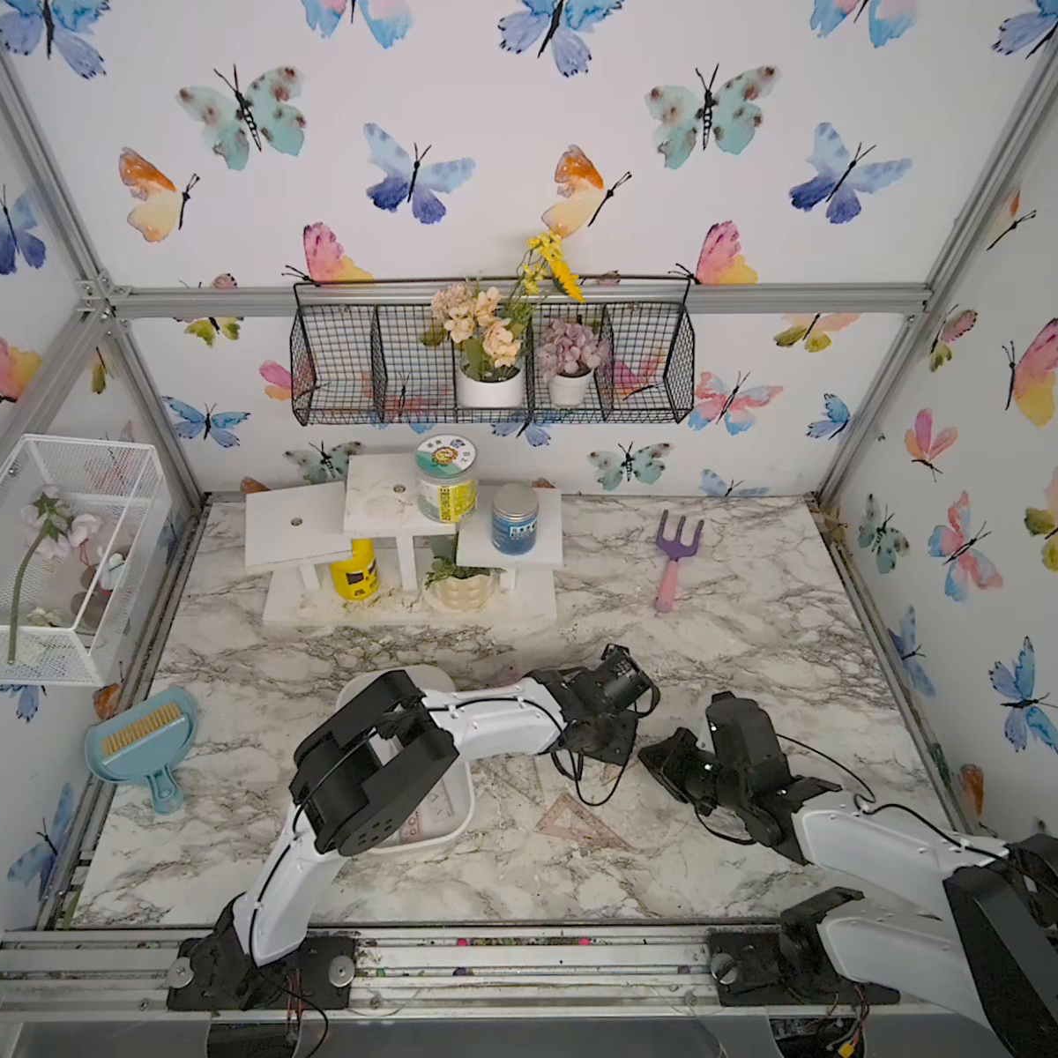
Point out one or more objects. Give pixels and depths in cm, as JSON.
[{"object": "yellow bottle", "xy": [356, 577], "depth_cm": 101.6}, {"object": "purple garden fork", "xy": [676, 548], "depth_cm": 116.4}, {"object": "pink small triangle ruler", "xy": [603, 834], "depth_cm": 85.6}, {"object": "white stepped display stand", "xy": [357, 547], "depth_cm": 97.9}, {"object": "blue can", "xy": [515, 506], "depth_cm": 89.8}, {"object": "clear triangle ruler", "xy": [523, 771], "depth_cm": 90.8}]
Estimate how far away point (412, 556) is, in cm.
102.1
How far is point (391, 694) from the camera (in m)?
0.544
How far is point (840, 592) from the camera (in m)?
1.100
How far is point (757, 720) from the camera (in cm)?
70.3
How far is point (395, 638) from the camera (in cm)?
104.5
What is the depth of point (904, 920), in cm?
59.3
